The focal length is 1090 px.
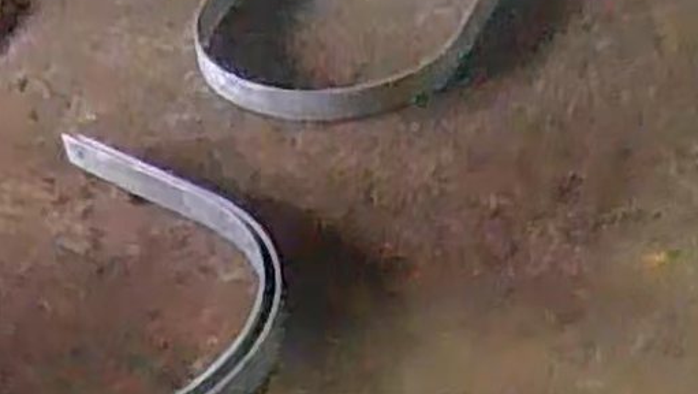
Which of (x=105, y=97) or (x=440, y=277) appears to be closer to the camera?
(x=440, y=277)

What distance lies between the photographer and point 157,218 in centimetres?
126.6

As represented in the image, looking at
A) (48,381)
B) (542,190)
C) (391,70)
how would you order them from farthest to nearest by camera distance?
(391,70)
(542,190)
(48,381)

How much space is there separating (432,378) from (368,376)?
63mm

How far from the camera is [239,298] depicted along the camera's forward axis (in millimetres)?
1140

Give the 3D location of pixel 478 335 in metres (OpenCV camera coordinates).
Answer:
(0.132, 0.141, 1.101)

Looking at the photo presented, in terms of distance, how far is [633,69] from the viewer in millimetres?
1451

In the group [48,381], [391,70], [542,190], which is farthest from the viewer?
[391,70]

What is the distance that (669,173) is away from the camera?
1265mm

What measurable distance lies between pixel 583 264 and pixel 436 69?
39.6 centimetres

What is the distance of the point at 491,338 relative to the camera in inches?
43.27

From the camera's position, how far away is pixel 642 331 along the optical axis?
109.6 cm

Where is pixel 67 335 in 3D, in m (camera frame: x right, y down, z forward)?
(-0.292, 0.144, 1.126)

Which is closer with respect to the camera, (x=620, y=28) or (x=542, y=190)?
(x=542, y=190)

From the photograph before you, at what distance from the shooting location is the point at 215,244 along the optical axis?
1.212m

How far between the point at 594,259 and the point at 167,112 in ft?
1.922

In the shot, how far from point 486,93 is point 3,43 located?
696 millimetres

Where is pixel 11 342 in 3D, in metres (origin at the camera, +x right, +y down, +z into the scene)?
(-0.350, 0.151, 1.125)

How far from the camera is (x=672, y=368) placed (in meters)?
1.058

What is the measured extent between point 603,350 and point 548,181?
0.262m

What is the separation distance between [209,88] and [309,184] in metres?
0.254

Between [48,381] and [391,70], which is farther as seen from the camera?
[391,70]

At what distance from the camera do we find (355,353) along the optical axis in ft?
3.592
